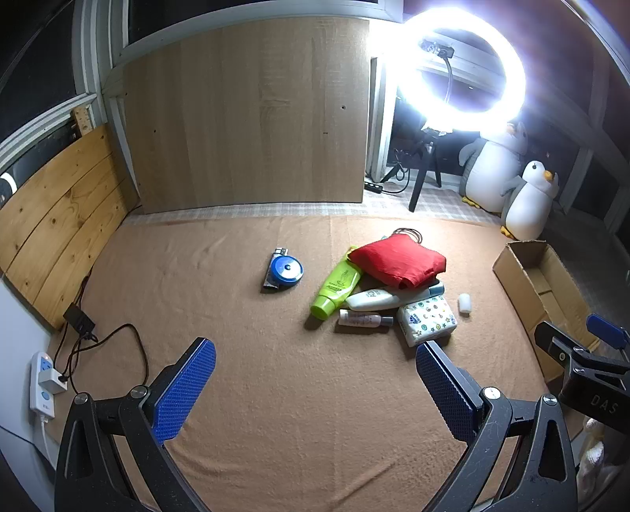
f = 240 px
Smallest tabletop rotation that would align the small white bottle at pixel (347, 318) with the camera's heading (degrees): 81 deg
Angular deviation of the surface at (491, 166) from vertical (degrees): 17 deg
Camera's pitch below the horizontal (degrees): 45 deg
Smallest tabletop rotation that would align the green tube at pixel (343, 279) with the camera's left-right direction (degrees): 59 deg
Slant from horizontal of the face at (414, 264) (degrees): 10 deg
